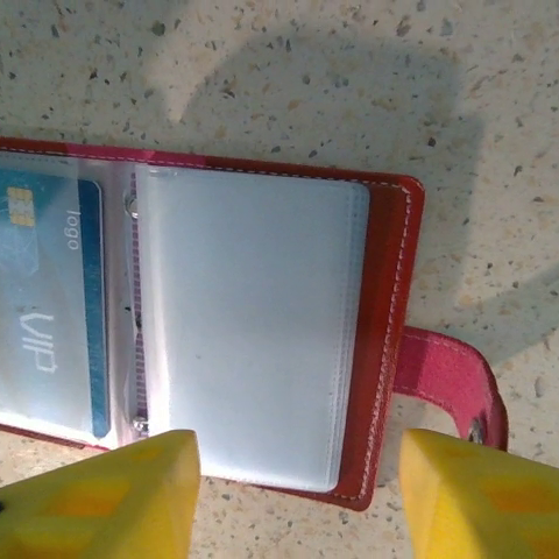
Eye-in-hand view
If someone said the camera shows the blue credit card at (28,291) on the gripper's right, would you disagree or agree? disagree
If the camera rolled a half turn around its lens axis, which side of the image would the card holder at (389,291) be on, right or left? left
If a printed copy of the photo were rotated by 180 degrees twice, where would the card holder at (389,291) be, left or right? right
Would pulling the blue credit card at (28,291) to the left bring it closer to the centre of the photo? no
